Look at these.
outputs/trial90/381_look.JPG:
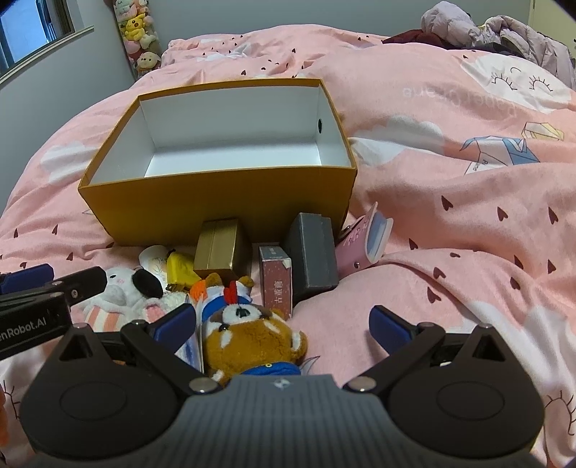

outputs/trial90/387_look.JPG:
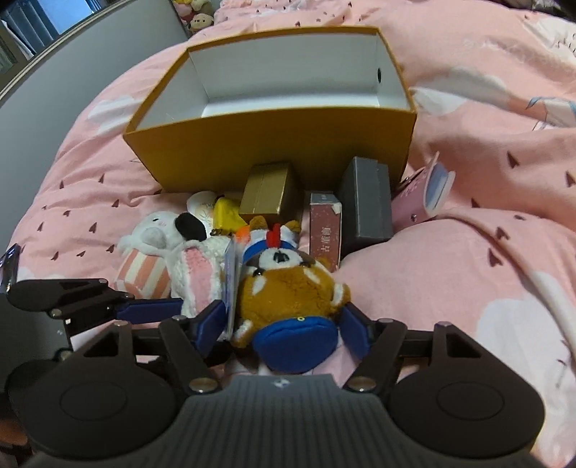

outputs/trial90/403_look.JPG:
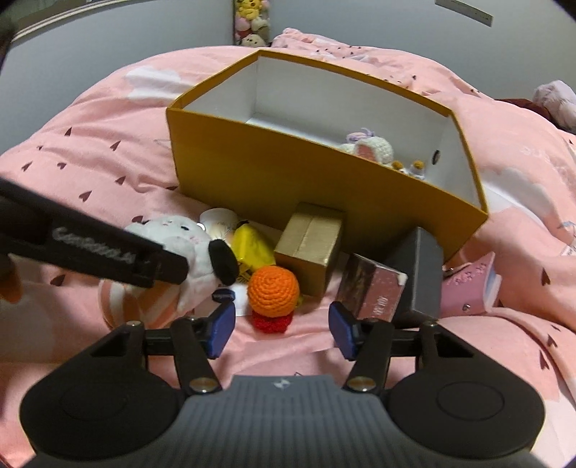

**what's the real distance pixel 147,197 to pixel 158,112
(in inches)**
5.0 inches

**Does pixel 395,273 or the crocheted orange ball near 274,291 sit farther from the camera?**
The crocheted orange ball near 274,291

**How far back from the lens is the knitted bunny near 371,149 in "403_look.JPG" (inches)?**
10.1 inches

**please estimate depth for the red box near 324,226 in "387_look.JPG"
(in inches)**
8.1 inches

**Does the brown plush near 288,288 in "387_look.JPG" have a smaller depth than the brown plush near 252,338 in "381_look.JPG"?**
Yes

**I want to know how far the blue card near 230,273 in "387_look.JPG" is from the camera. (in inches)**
5.4 inches

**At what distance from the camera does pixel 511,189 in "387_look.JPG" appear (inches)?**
6.3 inches

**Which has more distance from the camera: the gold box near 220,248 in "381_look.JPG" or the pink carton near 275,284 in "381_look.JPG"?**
The gold box

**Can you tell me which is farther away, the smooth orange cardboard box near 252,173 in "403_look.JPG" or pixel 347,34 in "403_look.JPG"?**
Pixel 347,34 in "403_look.JPG"

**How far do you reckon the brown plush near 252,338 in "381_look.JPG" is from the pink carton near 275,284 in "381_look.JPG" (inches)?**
2.7 inches

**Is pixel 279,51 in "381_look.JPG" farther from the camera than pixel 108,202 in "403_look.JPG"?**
Yes

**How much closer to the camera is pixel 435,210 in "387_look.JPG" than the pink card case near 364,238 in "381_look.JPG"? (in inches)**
2.1 inches

